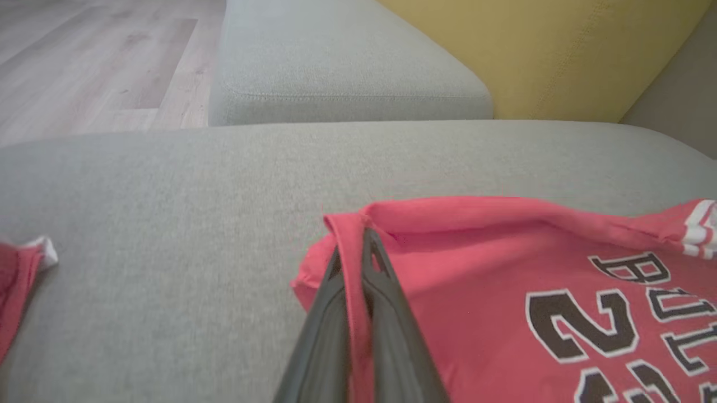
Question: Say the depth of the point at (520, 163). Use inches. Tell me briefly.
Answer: From the lens, the point at (520, 163) is about 11.5 inches away.

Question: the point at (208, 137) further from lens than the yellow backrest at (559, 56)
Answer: No

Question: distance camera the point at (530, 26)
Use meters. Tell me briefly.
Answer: Relative to the camera, the point at (530, 26) sits at a depth of 0.522 meters.

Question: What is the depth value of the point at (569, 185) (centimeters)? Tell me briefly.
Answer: Relative to the camera, the point at (569, 185) sits at a depth of 27.2 centimeters.

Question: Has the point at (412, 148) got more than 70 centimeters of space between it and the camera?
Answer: No

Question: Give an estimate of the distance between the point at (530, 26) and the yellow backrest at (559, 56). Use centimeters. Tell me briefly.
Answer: The 3D distance between the point at (530, 26) and the yellow backrest at (559, 56) comes to 9.0 centimeters.

